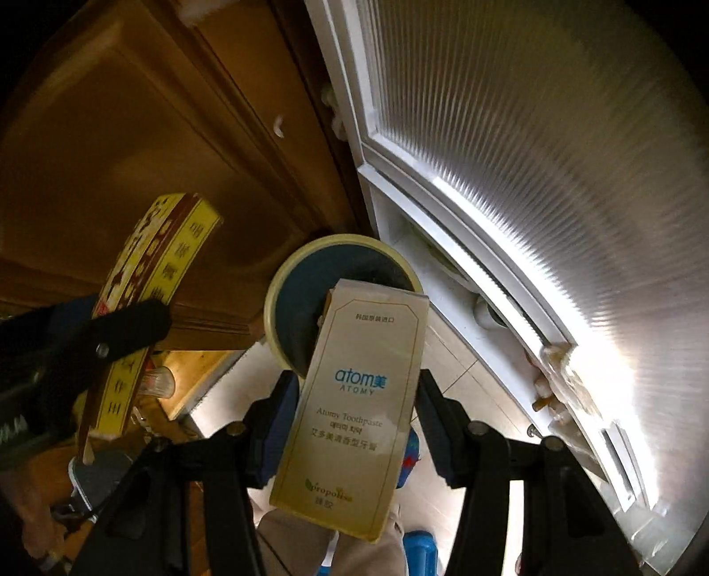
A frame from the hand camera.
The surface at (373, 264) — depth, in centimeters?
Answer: 46.4 cm.
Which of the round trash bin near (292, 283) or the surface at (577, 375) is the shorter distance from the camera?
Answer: The surface at (577, 375).
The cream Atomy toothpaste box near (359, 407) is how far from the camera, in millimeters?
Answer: 100 mm.
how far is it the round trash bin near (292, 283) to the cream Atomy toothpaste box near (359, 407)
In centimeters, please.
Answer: 35.2 cm.
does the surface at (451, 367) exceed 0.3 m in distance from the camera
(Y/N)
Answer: Y.
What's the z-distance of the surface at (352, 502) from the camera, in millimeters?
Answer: 80 mm.
